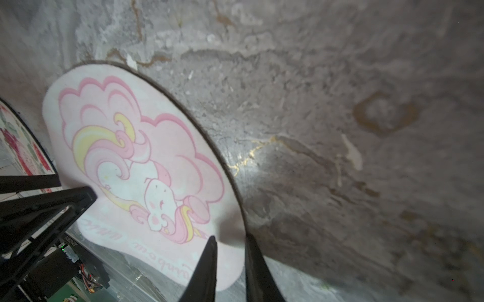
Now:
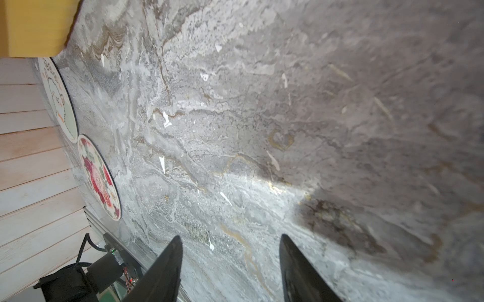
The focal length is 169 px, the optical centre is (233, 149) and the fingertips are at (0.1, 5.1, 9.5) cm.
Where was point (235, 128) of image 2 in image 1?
[279, 89]
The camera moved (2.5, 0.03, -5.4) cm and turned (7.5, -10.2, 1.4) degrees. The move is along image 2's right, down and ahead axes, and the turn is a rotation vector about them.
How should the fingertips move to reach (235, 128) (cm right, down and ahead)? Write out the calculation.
Same point in image 1: (279, 89)
Lens distortion: small
Corrected for the turn = (279, 89) rotated by (-7.5, 10.2, -1.4) degrees = (310, 108)
Shift in x = 310 - 235 = 75 px
Pixels from centre = 310 - 233 = 77 px
Depth = (focal length · move right - pixels from centre · move ahead) / shift = (169 · 2.5 - 77 · (-5.4)) / 75 = (422.5 - (-415.8)) / 75 = 838.3 / 75 = 11.2 cm
Right of the camera = (x - centre x) · depth / focal length = (235 - 233) · 11.2 / 169 = 0.1 cm
Down from the camera = (y - centre y) · depth / focal length = (128 - 149) · 11.2 / 169 = -1.4 cm
From the fingertips = (right, down, depth) - fingertips = (0.1, -1.4, 11.2) - (0.1, 5.1, 9.5) = (0.0, -6.5, 1.7) cm
Between the fingers? no
